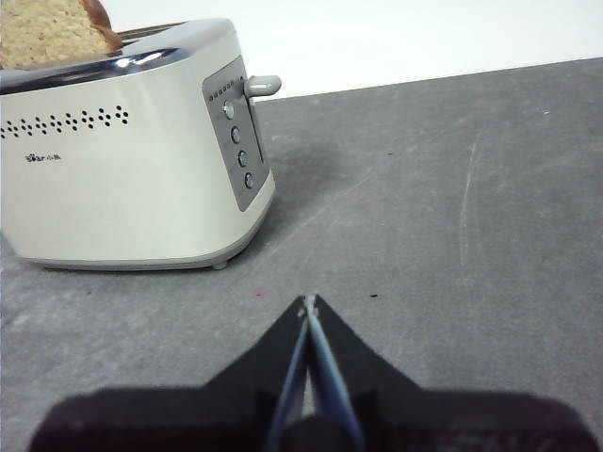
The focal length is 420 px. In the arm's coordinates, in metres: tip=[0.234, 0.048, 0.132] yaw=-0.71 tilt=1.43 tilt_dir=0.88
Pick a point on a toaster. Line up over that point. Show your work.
Toaster: pixel (137, 169)
Where the gripper would land: below the image
Error right in the image ≈ -0.129 m
Error up in the image ≈ 0.199 m
Image right, in the arm's axes = (cos(yaw), sin(yaw)) = (cos(-0.71), sin(-0.71)) = (0.758, -0.652)
Image up, in the arm's axes = (-sin(yaw), cos(yaw)) = (0.652, 0.758)
Move = error right * image right + error up * image up = -0.129 * (0.758, -0.652) + 0.199 * (0.652, 0.758) = (0.032, 0.235) m
Target = tip + move = (0.234, 0.048) + (0.032, 0.235) = (0.266, 0.283) m
Distance to move = sqrt(0.032^2 + 0.235^2) = 0.237 m
Lined up to begin with (within 0.02 m)? 0.237 >= 0.02, so no
